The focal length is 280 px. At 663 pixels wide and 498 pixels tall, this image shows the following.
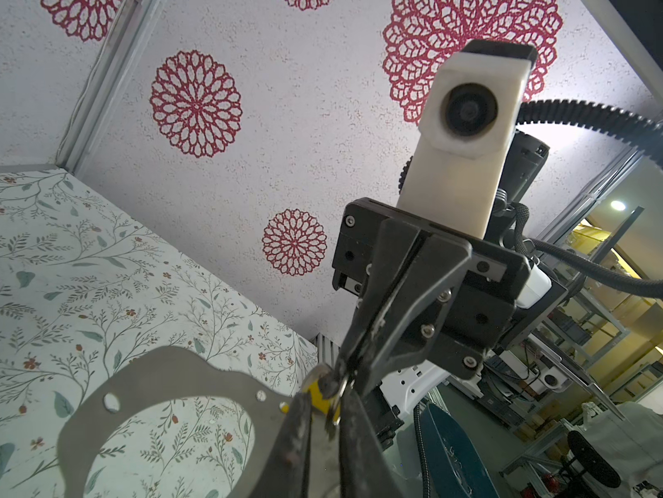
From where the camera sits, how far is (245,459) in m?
0.40

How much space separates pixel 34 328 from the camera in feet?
1.11

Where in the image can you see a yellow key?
(316, 389)

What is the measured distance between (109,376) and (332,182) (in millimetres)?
535

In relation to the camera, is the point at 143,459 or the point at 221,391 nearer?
the point at 143,459

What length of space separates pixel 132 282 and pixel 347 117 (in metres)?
0.54

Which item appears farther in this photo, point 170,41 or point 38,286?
point 170,41

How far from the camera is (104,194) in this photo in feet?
2.23

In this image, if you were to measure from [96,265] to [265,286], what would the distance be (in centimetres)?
37.2

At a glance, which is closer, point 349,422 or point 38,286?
point 349,422

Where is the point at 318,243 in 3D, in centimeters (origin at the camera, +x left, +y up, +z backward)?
(3.7, 1.4, -73.0)

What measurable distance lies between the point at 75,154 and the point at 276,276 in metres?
0.54

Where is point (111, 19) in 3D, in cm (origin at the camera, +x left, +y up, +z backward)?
(44.2, 43.4, -54.6)

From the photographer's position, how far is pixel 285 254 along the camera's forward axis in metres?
0.74

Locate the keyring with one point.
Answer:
(158, 371)

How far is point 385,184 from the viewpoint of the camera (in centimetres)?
69.0

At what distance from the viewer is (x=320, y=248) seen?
0.73 meters

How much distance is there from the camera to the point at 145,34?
1.911ft

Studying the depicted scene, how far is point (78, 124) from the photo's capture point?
60.6 cm
